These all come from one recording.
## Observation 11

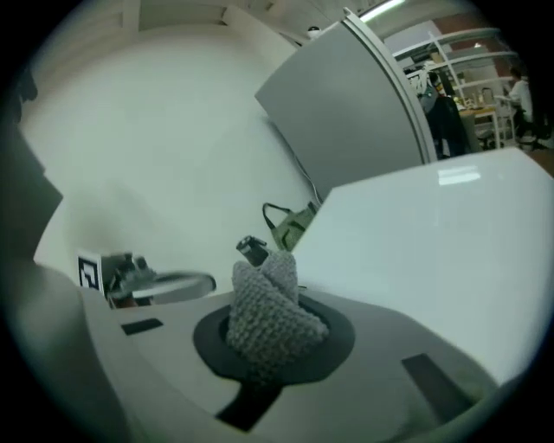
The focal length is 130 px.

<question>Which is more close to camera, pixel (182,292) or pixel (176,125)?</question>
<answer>pixel (182,292)</answer>
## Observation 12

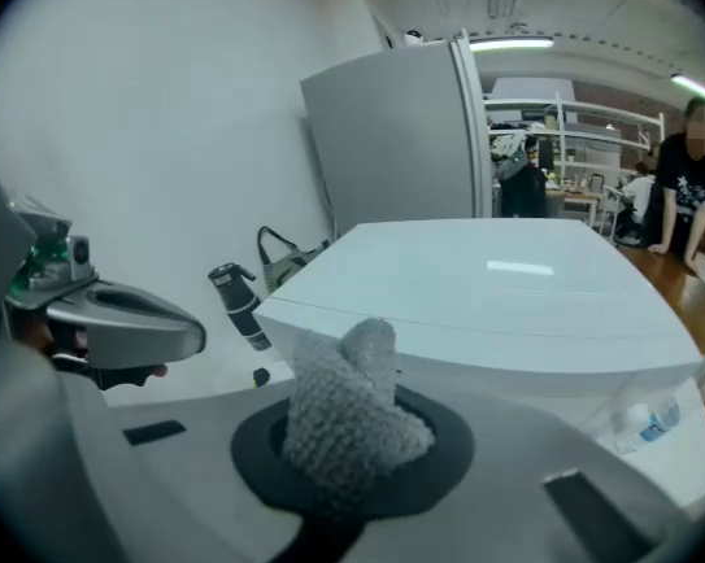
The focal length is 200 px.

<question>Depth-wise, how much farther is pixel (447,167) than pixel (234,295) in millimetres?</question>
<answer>90 mm</answer>
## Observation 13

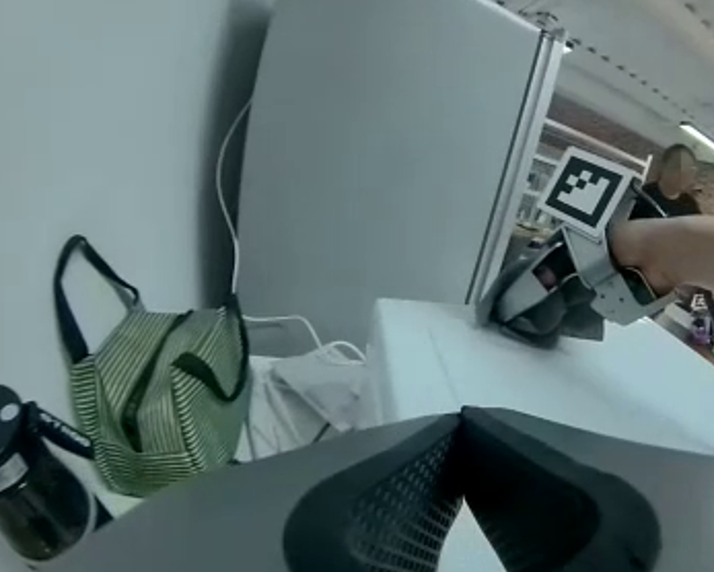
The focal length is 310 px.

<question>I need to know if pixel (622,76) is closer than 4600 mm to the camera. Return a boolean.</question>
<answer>true</answer>
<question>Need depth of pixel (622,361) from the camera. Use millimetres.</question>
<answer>240 mm</answer>
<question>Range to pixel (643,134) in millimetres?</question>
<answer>2602 mm</answer>
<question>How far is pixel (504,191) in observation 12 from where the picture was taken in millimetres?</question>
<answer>1298 mm</answer>
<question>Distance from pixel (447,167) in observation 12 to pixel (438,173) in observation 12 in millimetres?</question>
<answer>33 mm</answer>
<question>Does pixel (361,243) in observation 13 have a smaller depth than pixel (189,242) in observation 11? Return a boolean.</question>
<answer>false</answer>
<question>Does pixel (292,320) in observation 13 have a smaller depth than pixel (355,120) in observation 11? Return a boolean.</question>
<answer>false</answer>
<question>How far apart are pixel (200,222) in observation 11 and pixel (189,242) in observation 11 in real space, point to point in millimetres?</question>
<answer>86 mm</answer>
